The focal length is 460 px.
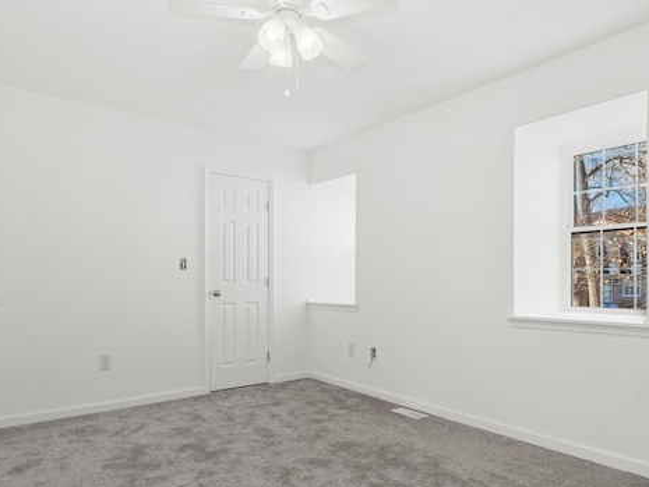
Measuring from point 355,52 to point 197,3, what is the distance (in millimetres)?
799

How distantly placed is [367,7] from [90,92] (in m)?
2.63

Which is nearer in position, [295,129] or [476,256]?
[476,256]

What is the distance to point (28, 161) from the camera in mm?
3711

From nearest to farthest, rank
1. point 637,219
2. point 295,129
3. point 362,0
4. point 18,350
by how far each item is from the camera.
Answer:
point 362,0
point 637,219
point 18,350
point 295,129

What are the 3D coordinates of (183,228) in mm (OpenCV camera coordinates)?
(-1313, -140, 4383)

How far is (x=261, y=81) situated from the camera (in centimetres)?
347

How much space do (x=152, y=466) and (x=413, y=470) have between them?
4.97 feet

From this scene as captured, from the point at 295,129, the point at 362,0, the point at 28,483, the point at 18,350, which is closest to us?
the point at 362,0

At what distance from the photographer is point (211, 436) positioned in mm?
3200

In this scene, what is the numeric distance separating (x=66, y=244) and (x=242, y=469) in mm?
2383

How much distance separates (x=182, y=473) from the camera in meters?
2.58

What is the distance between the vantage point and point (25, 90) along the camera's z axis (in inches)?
146

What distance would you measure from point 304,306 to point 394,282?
1.39m

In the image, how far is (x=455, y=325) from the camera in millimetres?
3504

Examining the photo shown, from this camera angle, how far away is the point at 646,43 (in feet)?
8.22

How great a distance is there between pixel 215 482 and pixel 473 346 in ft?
6.55

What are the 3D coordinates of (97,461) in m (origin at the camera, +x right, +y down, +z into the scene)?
(-1.36, 1.31, 2.79)

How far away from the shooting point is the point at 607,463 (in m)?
2.54

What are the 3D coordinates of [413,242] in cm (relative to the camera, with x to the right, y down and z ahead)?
(78, -1, 392)

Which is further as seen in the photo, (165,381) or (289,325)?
(289,325)

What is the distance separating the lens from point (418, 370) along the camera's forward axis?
379cm

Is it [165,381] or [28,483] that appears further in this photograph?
[165,381]
